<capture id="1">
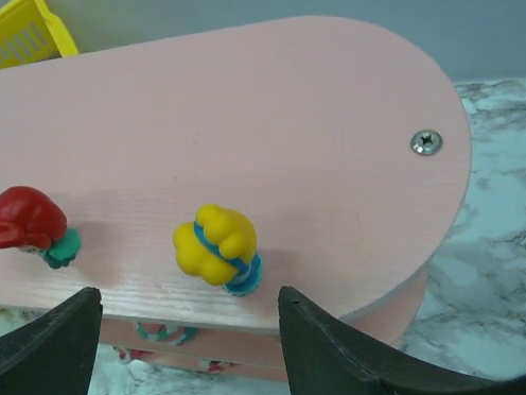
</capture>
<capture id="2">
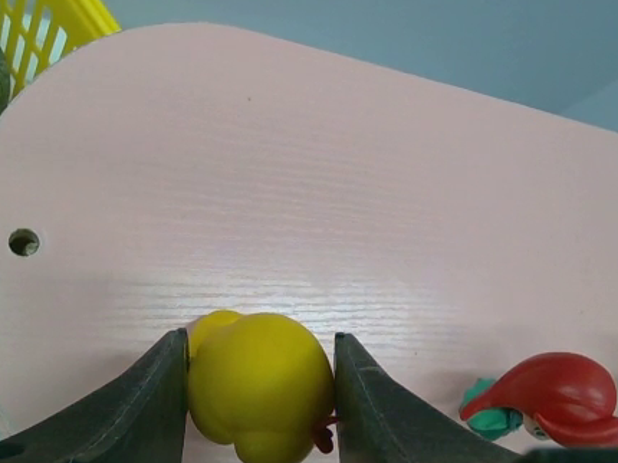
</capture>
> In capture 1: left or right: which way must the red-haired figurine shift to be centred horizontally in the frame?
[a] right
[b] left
a
